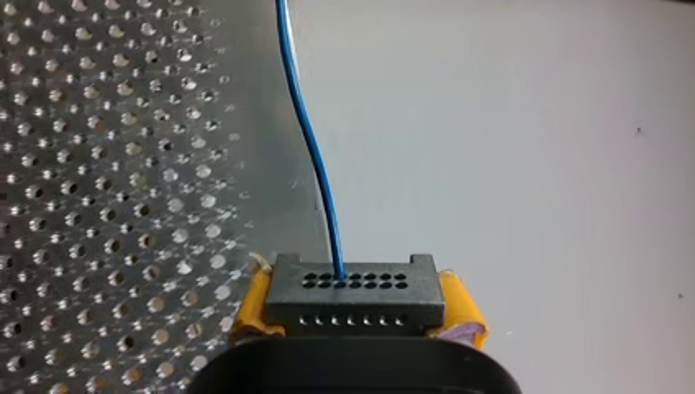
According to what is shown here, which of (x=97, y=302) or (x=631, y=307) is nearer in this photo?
(x=97, y=302)

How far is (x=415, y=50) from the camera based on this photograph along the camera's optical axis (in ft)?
1.199

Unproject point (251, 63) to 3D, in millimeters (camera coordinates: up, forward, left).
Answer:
(101, 338, 67)

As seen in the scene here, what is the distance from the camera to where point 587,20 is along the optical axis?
0.399 m

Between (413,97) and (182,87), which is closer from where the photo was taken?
(182,87)

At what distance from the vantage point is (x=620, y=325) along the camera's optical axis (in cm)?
36.5

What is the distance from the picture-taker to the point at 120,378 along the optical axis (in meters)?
0.296

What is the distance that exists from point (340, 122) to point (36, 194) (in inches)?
7.74

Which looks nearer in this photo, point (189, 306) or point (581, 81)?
point (189, 306)

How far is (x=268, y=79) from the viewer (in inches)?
13.34

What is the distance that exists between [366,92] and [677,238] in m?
0.267

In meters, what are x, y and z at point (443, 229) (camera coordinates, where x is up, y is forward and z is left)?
(-0.013, 0.349, -0.067)

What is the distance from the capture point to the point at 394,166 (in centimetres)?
34.9

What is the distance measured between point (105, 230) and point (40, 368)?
0.285 ft

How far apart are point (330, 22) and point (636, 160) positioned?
0.851ft

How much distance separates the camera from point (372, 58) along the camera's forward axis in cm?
35.8

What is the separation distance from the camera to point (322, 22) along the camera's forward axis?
0.355 m
